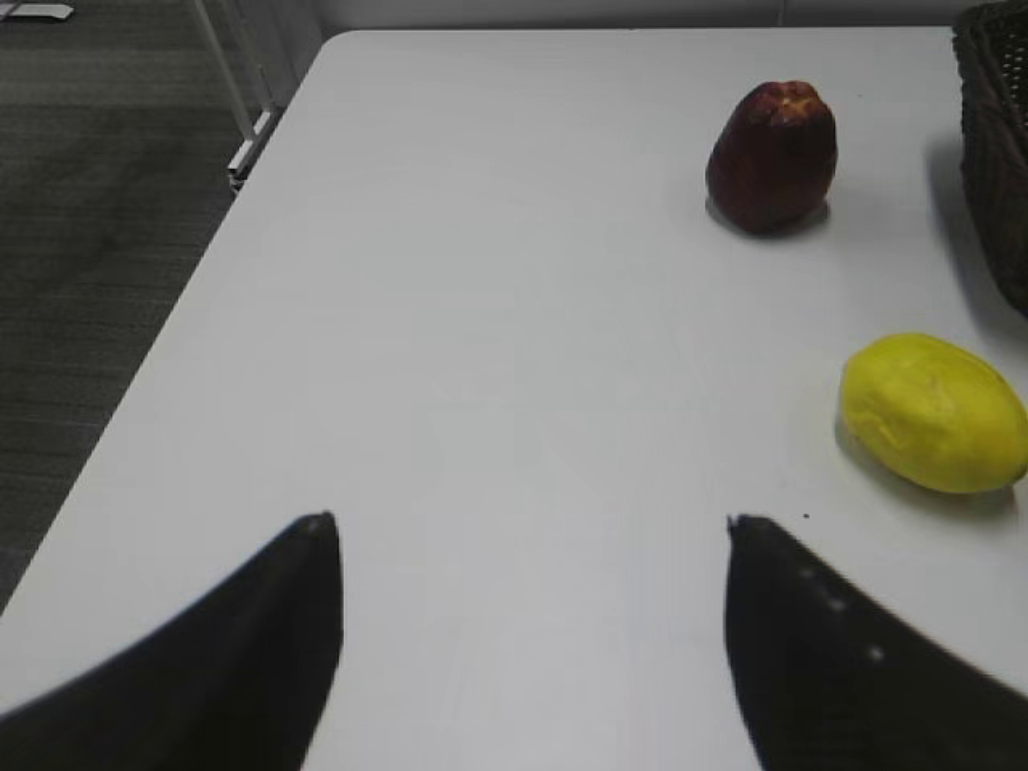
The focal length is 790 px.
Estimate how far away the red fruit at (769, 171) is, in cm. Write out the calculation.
Actual size ≈ 10.0 cm
Endpoints: (752, 234), (795, 81)
Apparent size = √((795 − 752)² + (234 − 81)²) = 159 px
Distance from the camera = focal length × actual size / apparent size = 790 × 10.0 / 159 = 49.7 cm
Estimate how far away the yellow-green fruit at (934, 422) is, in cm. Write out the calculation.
Actual size ≈ 7.9 cm
Endpoints: (934, 338), (934, 489)
Apparent size = 489 − 338 = 151 px
Distance from the camera = focal length × actual size / apparent size = 790 × 7.9 / 151 = 41.3 cm
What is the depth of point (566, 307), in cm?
51.3
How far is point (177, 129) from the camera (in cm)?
206.2
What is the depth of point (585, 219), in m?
0.564
